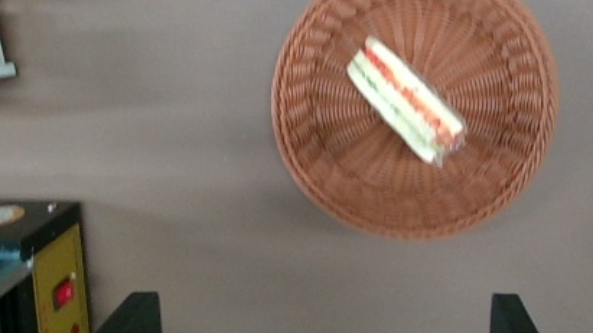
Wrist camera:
Would turning the camera to the left make the sandwich drift toward the edge of the frame?
yes
Is the sandwich closer to the image's right edge than to its left edge?
yes
Which would need a smaller patch of clear table to be put down, the basket near (x=325, y=182) or the sandwich?
the sandwich
When packing a bag, which of the basket near (x=325, y=182) or the sandwich is the bulkier item to fit in?
the basket
